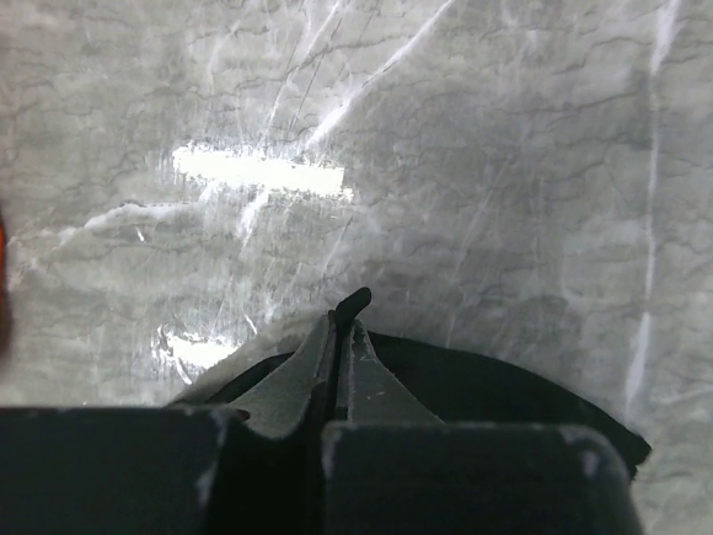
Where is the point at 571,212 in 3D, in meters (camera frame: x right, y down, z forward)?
(0.070, -0.018, 0.156)

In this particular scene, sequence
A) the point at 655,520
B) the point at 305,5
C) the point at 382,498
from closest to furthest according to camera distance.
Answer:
the point at 382,498
the point at 305,5
the point at 655,520

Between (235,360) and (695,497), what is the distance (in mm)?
176

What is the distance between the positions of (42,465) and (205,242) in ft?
0.453

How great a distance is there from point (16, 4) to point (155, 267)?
0.093 meters

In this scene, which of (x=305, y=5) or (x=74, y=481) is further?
(x=305, y=5)

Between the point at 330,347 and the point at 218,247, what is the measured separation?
0.227 ft

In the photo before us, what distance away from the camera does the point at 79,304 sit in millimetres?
172

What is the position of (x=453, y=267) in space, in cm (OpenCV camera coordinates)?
(3.3, 0.0, 16.2)

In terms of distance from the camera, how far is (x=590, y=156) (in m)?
0.153

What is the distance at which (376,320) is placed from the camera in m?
0.167

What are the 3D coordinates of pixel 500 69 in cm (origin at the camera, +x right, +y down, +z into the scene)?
(4.5, -6.2, 14.9)

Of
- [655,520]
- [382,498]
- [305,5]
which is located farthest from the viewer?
[655,520]

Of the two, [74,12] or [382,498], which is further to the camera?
[74,12]

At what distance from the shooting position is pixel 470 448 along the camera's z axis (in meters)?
0.032

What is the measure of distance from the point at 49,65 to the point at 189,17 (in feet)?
0.162

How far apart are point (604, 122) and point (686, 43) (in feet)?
0.107

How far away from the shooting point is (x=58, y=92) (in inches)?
6.23

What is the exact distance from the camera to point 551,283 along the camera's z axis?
161mm

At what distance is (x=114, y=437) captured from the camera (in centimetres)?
3.3

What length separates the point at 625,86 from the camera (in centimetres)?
14.8

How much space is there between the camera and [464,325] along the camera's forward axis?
0.543 ft

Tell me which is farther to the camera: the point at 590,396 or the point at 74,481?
the point at 590,396
